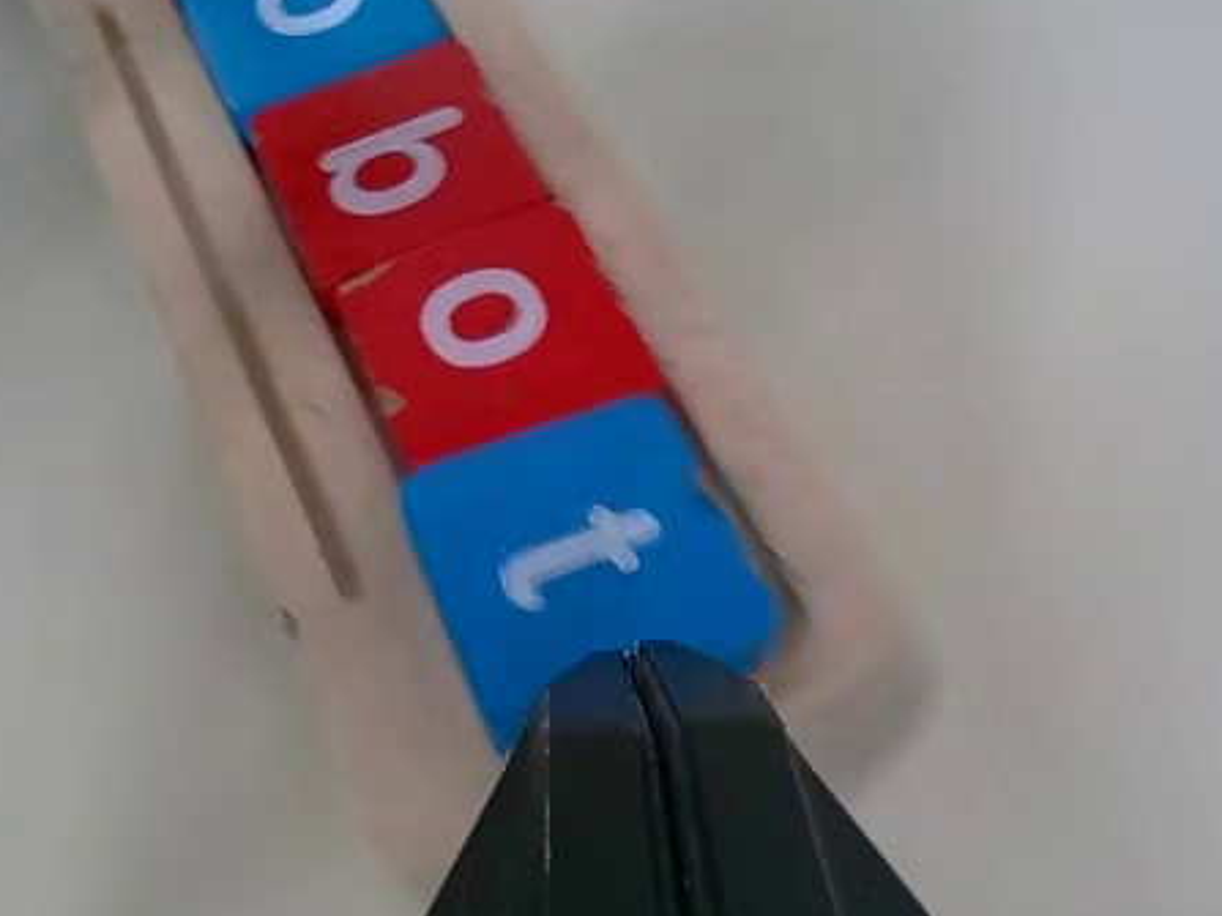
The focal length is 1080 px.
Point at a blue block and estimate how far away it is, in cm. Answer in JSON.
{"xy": [572, 540], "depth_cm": 10.5}
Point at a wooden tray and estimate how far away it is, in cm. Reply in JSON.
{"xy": [304, 460], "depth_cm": 11.9}
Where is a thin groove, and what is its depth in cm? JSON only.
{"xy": [334, 553], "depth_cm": 11.3}
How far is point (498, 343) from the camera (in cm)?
11.8
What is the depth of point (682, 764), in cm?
7.1
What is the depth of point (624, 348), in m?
0.116
